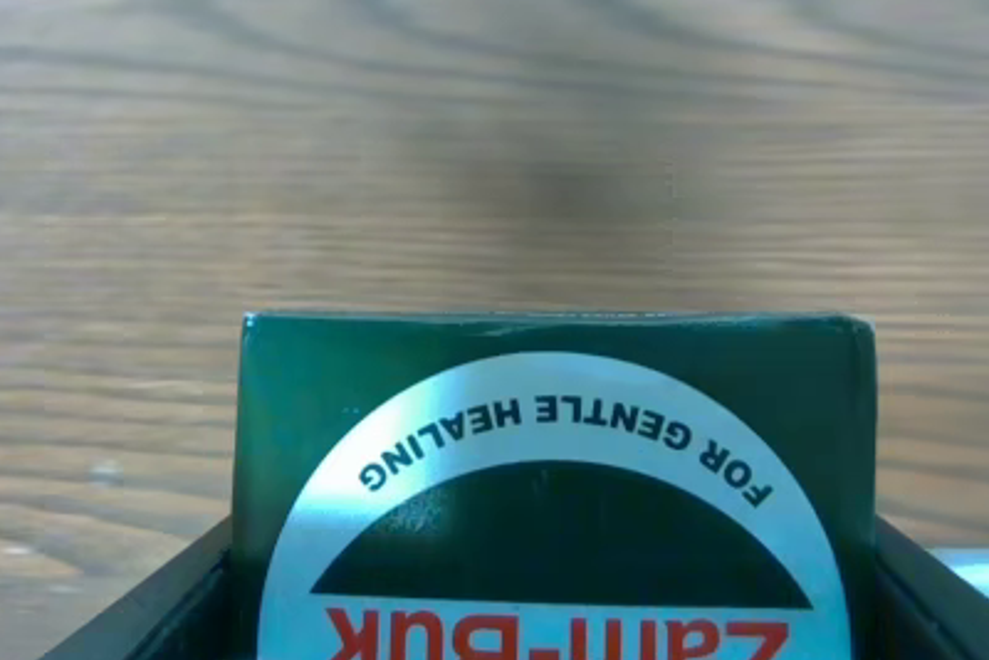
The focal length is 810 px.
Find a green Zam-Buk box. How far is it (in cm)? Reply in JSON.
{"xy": [555, 522], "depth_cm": 7.5}
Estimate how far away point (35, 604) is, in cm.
28.5
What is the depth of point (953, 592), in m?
0.071
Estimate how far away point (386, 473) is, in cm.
7.6
